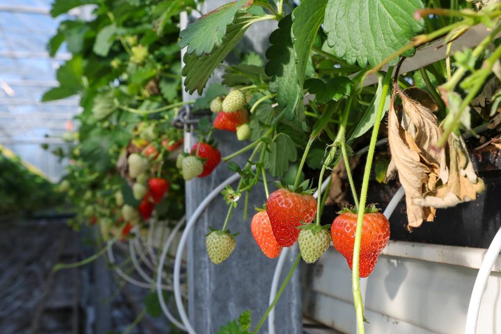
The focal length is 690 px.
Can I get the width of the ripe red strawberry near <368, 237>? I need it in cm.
3.7 cm.
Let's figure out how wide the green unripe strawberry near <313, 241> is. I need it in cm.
2.0 cm.
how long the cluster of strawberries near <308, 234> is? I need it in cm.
12.0 cm.
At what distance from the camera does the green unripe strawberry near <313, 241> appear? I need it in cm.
44.5 cm.
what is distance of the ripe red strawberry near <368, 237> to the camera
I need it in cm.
43.4 cm.
